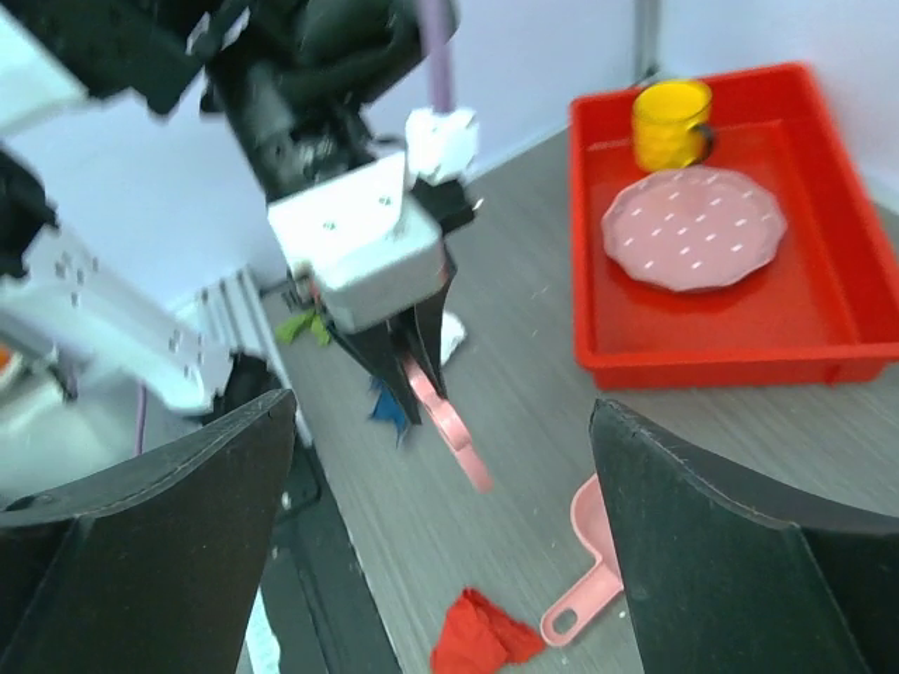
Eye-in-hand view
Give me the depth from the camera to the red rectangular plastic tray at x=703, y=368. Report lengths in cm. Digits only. 51.0
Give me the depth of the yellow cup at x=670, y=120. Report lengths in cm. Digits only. 65.8
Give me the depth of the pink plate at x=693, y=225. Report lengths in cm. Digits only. 65.0
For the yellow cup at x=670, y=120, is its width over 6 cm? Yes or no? yes
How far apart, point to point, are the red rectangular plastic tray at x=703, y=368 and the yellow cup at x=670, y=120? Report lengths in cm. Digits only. 32.7
